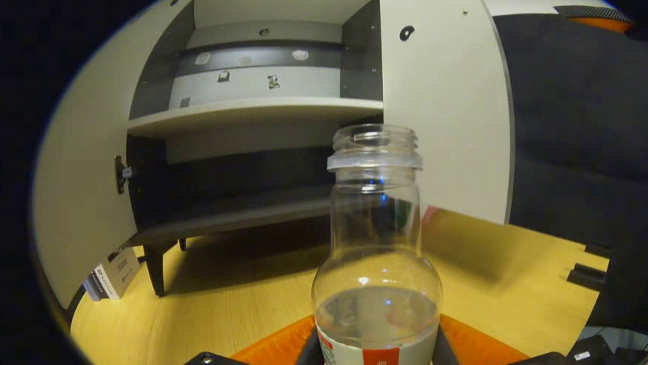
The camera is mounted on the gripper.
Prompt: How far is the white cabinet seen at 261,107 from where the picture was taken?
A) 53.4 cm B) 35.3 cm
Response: B)

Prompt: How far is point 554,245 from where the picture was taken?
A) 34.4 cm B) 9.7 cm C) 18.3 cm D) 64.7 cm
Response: A)

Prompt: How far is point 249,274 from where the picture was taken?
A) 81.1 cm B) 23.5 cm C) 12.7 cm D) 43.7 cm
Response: D)

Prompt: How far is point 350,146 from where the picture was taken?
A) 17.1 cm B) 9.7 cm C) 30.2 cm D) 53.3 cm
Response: B)

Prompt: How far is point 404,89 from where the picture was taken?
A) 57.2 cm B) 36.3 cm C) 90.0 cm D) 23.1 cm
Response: B)

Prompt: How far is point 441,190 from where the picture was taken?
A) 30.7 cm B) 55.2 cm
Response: A)

